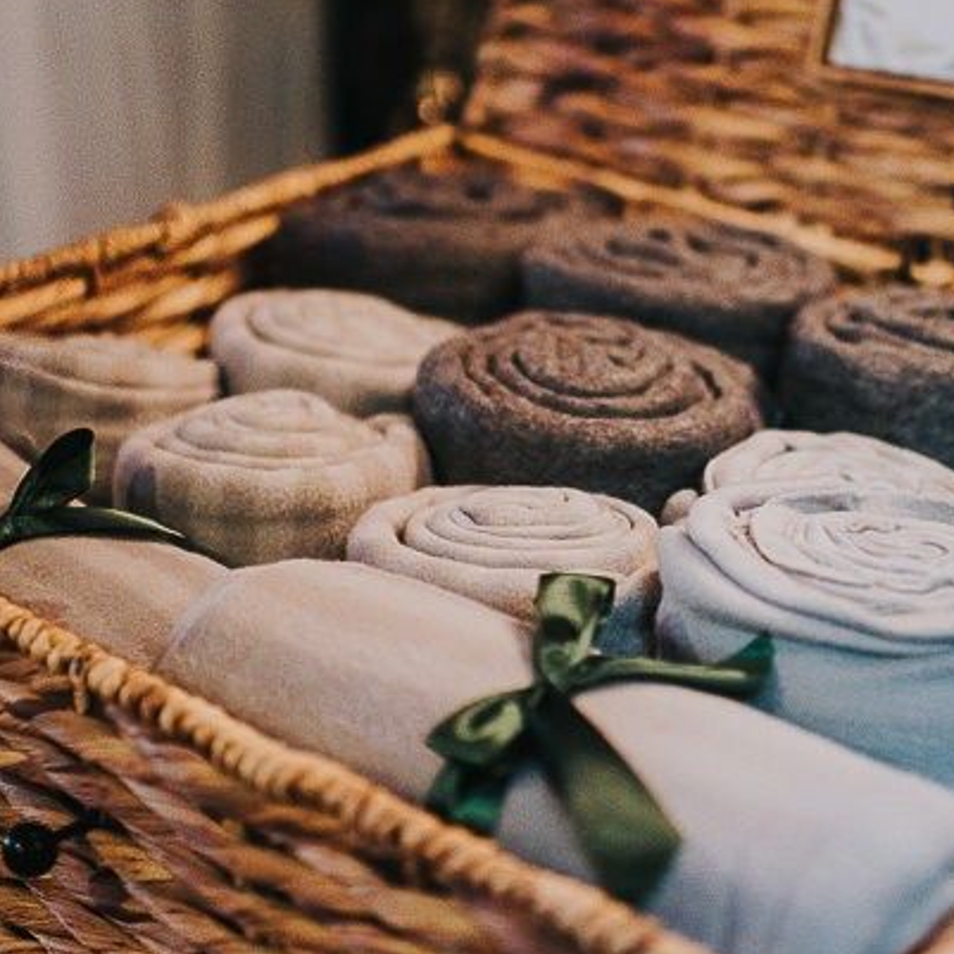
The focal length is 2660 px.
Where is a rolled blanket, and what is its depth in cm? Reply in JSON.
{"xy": [710, 769], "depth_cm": 82.3}
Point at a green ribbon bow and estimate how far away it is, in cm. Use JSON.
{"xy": [576, 741], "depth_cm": 83.1}
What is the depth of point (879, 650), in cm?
88.5
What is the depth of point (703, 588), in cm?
92.1
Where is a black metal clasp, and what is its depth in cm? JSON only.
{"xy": [41, 843], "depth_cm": 91.5}
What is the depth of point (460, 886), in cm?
78.9
